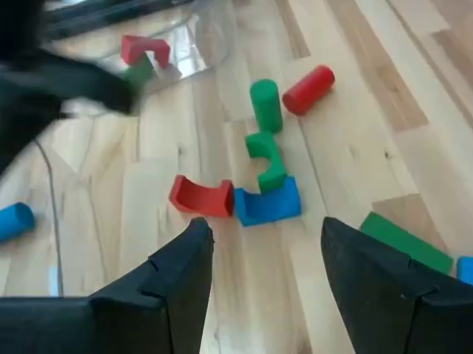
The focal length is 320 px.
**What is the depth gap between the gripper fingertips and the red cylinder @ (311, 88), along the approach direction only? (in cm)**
28.6 centimetres

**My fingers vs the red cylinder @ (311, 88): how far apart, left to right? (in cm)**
7.4 centimetres to the right

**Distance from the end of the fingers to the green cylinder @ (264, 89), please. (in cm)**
25.0 centimetres

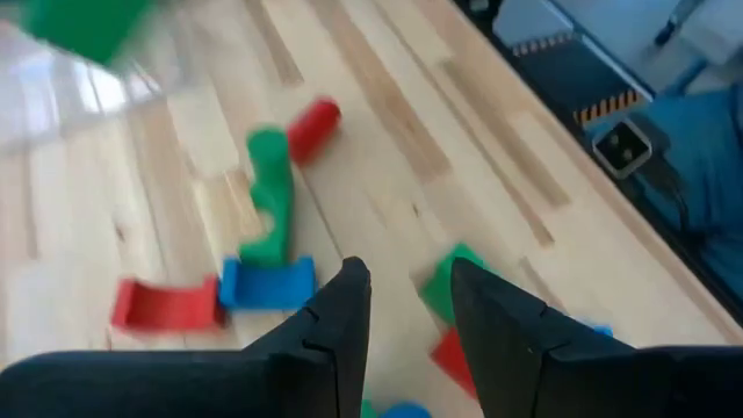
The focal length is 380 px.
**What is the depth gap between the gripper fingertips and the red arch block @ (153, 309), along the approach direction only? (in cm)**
11.3 centimetres

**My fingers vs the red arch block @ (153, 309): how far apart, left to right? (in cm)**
15.7 centimetres to the left

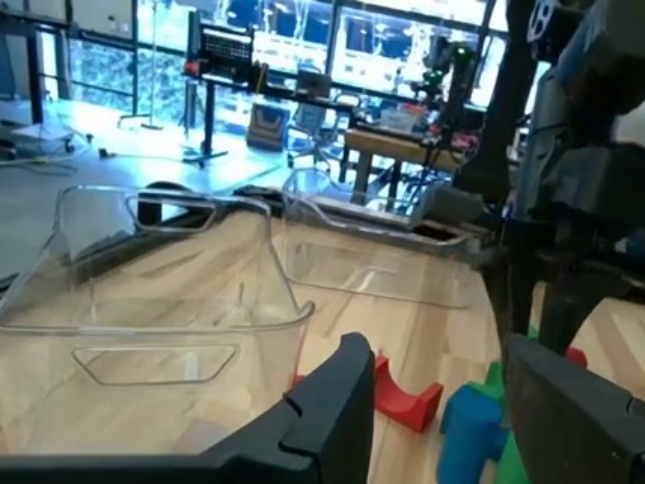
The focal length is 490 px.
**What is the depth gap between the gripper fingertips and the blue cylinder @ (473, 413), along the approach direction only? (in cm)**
16.5 centimetres

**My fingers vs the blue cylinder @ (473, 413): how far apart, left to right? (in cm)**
4.0 centimetres to the right

